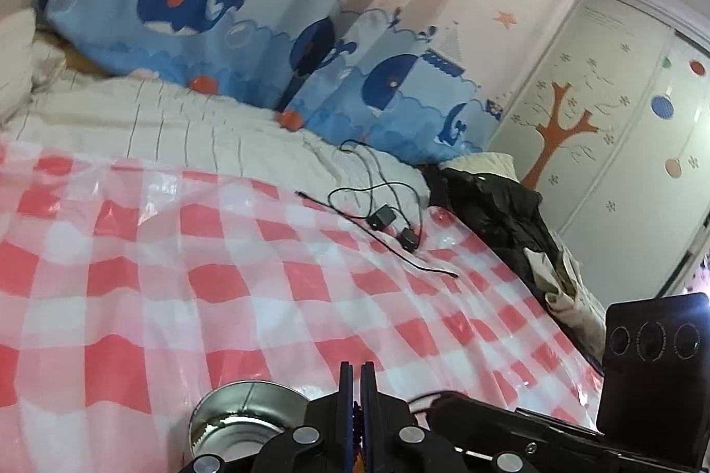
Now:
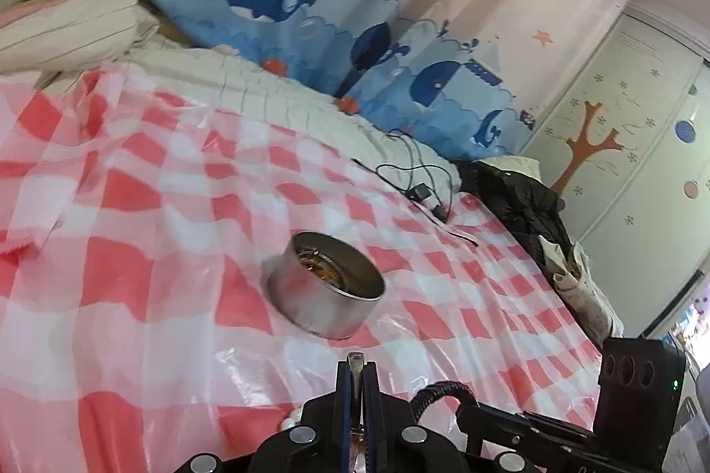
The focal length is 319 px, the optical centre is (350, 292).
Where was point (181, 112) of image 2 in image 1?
[68, 183]
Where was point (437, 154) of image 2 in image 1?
[399, 161]
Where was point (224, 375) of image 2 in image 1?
out of view
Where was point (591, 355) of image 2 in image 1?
[592, 382]
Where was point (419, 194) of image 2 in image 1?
[383, 219]
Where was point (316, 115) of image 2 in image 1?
[250, 140]
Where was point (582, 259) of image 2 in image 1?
[572, 267]
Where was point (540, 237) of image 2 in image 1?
[525, 250]
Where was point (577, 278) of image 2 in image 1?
[572, 297]
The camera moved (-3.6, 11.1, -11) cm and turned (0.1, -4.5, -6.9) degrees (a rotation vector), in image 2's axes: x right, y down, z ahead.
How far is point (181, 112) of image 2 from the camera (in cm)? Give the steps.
In image 1: (68, 183)
Lens distortion: too large to triangulate
Depth by eye ≈ 38.0 cm
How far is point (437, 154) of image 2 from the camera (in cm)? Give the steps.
In image 1: (399, 161)
Lens distortion: too large to triangulate
Depth by eye ≈ 110.4 cm
